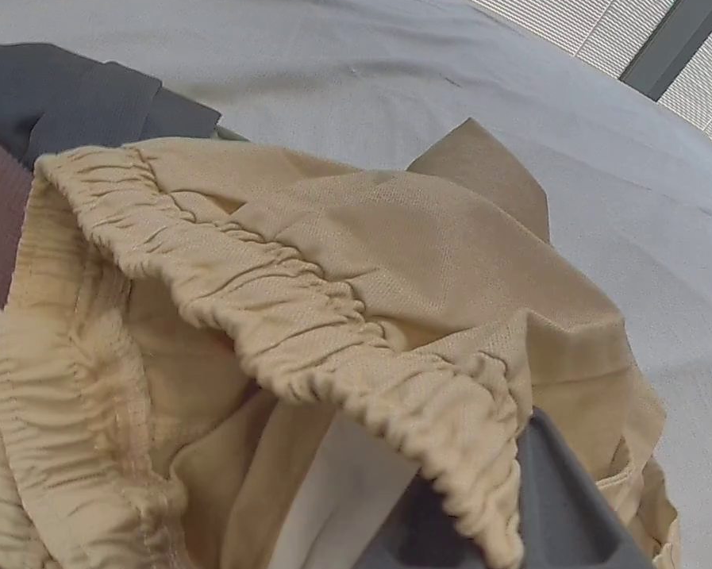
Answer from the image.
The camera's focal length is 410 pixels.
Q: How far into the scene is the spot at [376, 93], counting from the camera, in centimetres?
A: Its depth is about 35.4cm.
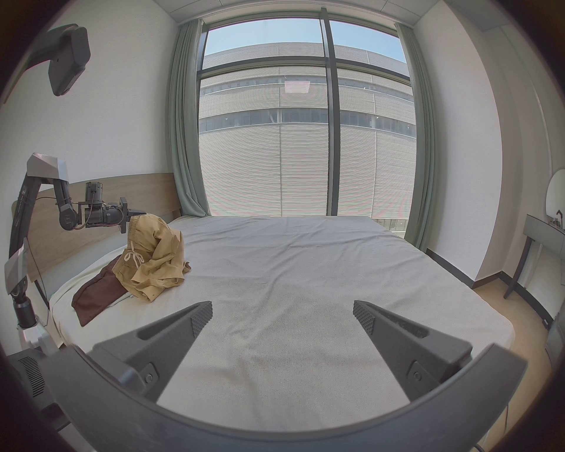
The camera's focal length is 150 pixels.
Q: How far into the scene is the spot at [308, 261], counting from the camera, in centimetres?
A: Its depth is about 66.5cm.
